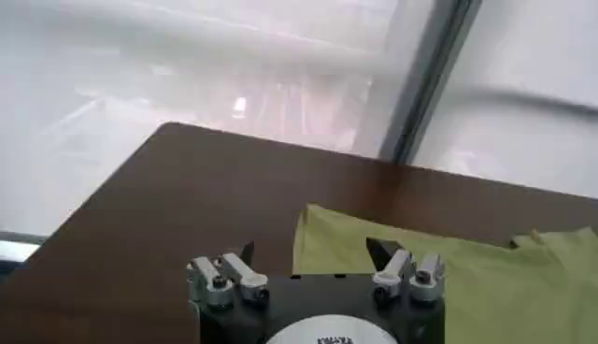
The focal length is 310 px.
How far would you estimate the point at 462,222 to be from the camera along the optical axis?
0.484 meters

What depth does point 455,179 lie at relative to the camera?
23.69 inches

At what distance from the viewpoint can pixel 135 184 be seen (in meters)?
0.433

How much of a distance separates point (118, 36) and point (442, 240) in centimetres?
73.9

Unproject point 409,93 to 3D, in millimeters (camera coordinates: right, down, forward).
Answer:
(271, -188, 739)

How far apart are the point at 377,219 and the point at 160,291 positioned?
30.3 cm

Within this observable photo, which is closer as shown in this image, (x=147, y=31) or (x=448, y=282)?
(x=448, y=282)

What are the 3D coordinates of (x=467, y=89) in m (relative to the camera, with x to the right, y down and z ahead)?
(0.409, -0.199, 0.734)

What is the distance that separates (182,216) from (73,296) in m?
0.141

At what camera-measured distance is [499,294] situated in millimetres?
371

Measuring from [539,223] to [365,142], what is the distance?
0.405m

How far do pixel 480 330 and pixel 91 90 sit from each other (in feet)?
2.820

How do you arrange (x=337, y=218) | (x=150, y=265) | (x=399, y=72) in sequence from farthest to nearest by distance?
(x=399, y=72)
(x=337, y=218)
(x=150, y=265)

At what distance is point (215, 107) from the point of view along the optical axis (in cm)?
74.3

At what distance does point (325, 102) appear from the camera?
0.744m

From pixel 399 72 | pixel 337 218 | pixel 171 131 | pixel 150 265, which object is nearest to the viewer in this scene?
pixel 150 265

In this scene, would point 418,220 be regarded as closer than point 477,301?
No

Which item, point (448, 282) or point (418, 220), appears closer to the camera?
point (448, 282)

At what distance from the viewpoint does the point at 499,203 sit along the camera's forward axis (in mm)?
556

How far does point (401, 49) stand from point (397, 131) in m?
0.202

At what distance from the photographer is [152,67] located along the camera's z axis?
69.1 cm

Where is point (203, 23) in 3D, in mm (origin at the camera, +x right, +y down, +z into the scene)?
(-197, -312, 644)

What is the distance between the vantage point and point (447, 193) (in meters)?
0.555
